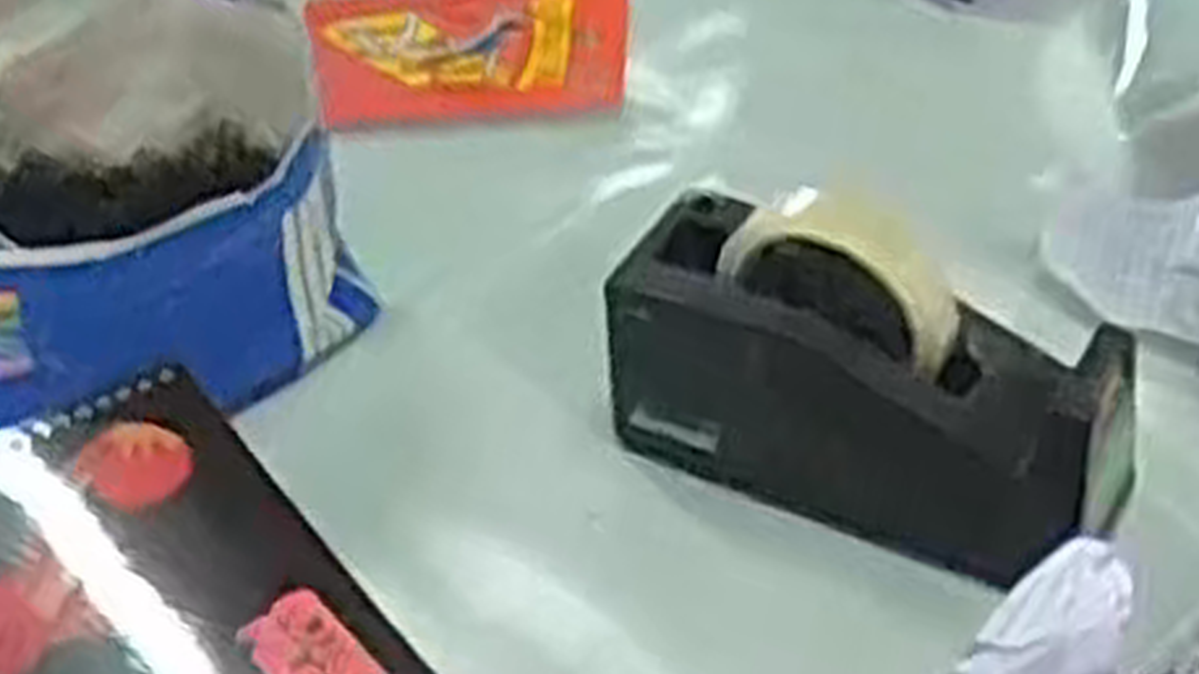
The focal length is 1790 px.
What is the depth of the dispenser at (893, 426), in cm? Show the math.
Edge pixels: (602, 296), (1135, 477)
Actual span ≈ 22.6 cm
Apparent span = √((1135 - 602)² + (477 - 296)²) = 563 px
Depth = focal length × actual span / apparent span = 1790 × 22.6 / 563 = 71.9 cm
